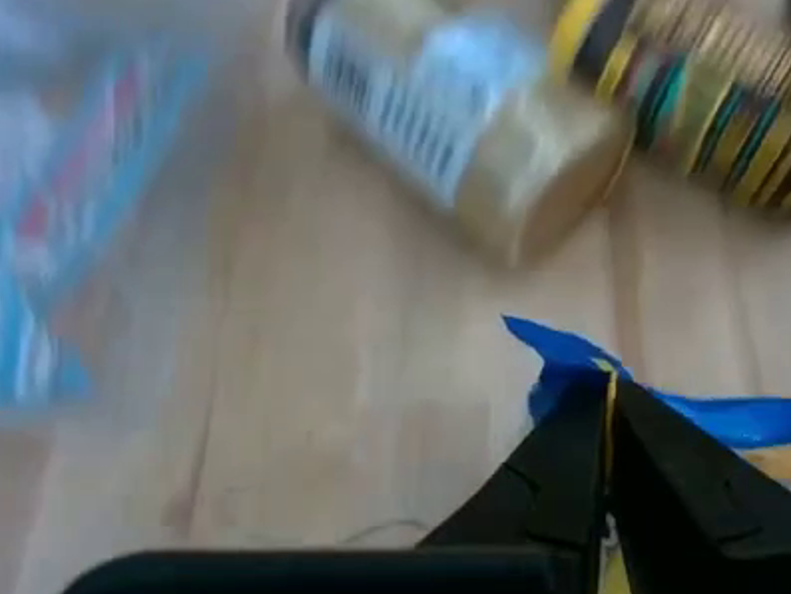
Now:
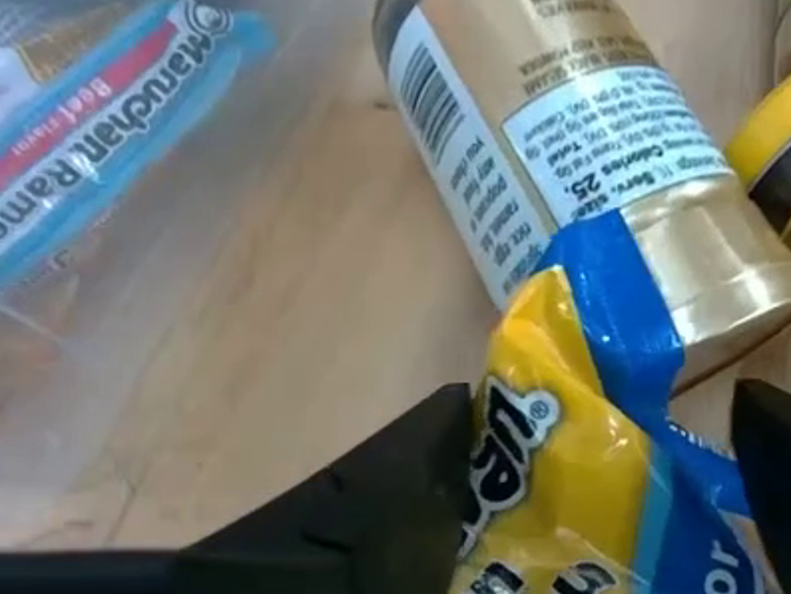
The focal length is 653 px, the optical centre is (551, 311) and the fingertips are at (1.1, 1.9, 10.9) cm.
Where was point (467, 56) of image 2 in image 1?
[375, 31]
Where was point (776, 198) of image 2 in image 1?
[591, 62]
